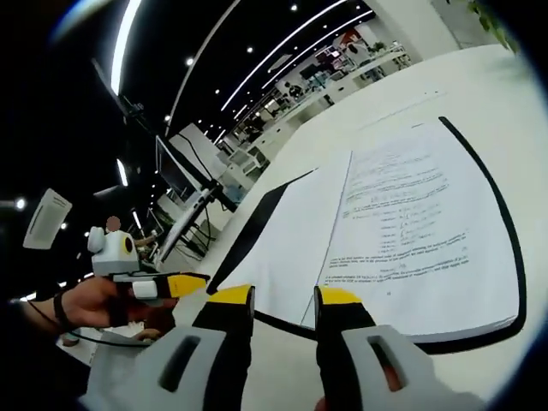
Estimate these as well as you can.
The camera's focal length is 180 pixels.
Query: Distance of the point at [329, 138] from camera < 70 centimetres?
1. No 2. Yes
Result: 2.
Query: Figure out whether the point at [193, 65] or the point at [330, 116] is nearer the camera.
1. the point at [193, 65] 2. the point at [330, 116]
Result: 2.
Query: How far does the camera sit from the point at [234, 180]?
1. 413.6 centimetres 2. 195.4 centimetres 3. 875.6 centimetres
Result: 1.
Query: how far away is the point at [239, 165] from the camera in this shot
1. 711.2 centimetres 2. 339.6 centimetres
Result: 2.
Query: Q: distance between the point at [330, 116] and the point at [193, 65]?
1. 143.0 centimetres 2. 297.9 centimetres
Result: 2.
